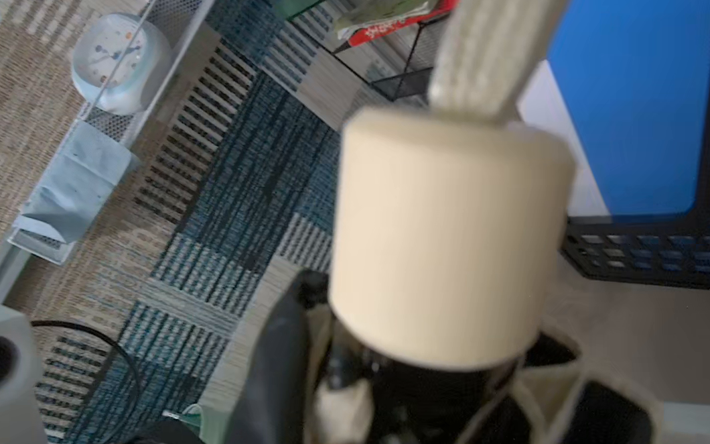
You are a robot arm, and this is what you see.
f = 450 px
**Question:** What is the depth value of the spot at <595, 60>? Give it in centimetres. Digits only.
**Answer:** 26.3

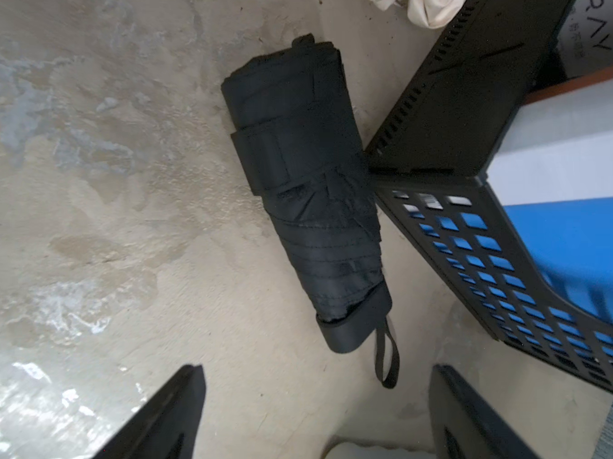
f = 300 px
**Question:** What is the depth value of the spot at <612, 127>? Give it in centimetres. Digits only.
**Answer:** 10.7

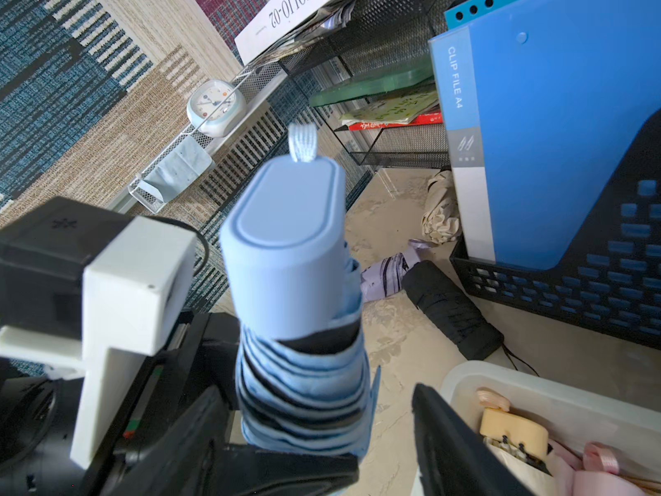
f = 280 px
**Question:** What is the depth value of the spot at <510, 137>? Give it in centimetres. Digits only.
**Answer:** 27.7

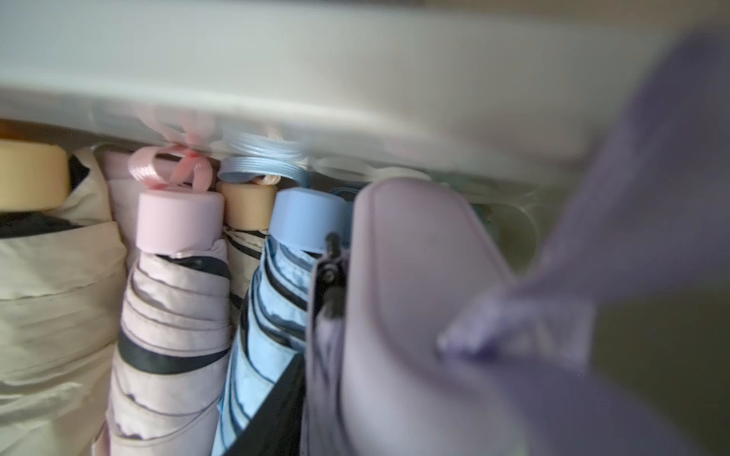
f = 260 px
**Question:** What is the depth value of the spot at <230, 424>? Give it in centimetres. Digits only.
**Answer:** 10.4

